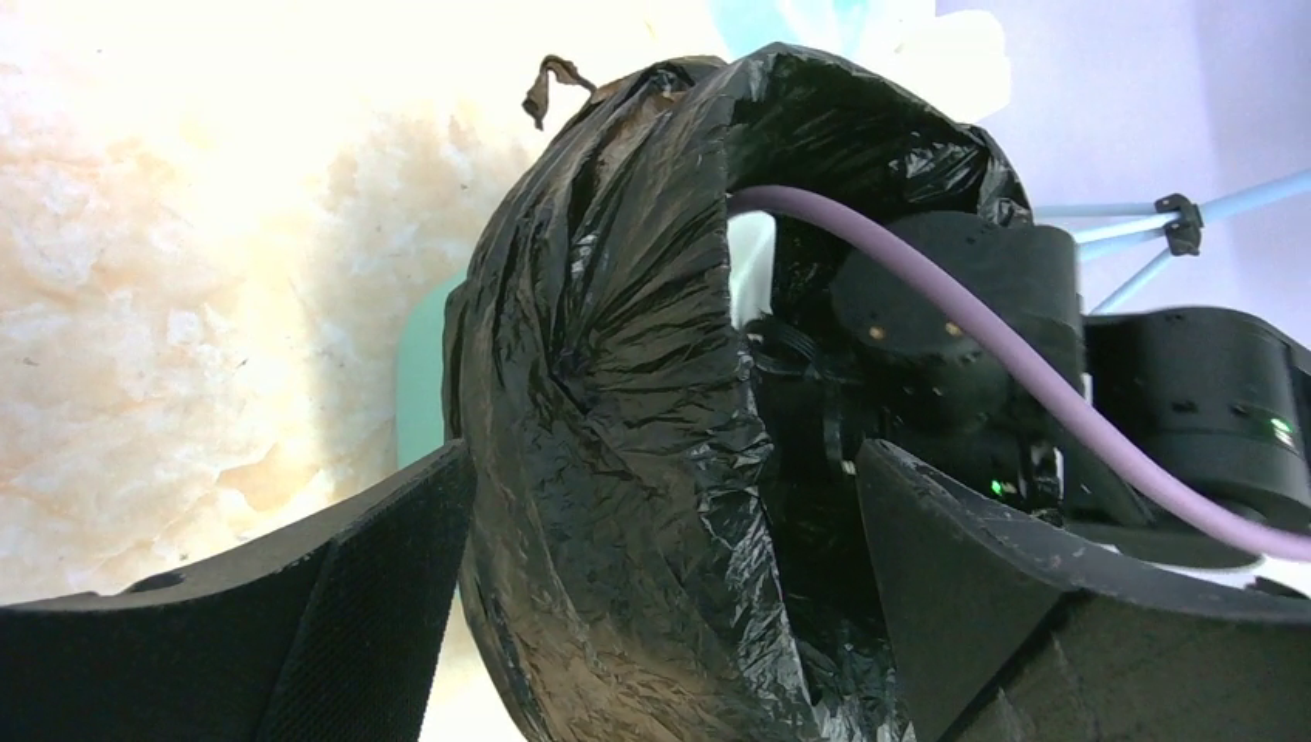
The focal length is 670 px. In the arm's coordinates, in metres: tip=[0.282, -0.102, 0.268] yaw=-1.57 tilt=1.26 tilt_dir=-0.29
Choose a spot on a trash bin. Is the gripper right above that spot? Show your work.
Trash bin: pixel (418, 364)
Going straight down, the gripper lands at: (516, 483)
Offset right in the picture ≈ 0.032 m (measured in the arm's xy plane; from this camera angle, the point appears left of the landing spot)
Offset up in the picture ≈ 0.084 m
Picture right, in the arm's axes = (cos(yaw), sin(yaw)) = (cos(-1.57), sin(-1.57)) = (0.001, -1.000)
Picture up, in the arm's axes = (-sin(yaw), cos(yaw)) = (1.000, 0.001)
Move = offset right × picture right + offset up × picture up = 0.032 × (0.001, -1.000) + 0.084 × (1.000, 0.001) = (0.084, -0.032) m
Target = tip + move = (0.282, -0.102) + (0.084, -0.032) = (0.366, -0.134) m
Length of the move = √(0.084² + (-0.032)²) = 0.090 m
Lined up (within 0.02 m)? 0.090 ≥ 0.02, so no
